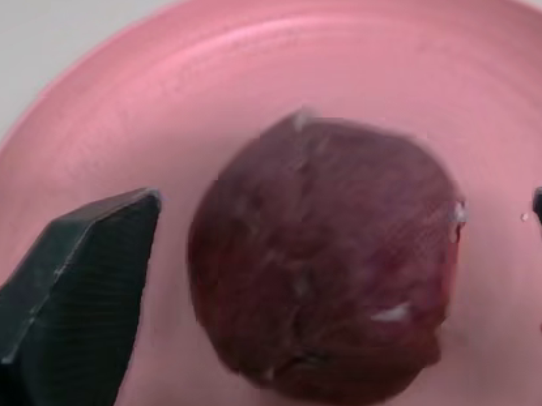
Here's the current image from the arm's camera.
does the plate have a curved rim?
Yes, its rim is curved.
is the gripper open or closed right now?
open
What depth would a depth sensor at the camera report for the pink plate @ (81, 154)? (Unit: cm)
18.2cm.
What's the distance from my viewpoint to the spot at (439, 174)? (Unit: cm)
10.3cm.
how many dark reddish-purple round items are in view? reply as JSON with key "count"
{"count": 1}
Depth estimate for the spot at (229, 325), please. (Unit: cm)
10.0cm.
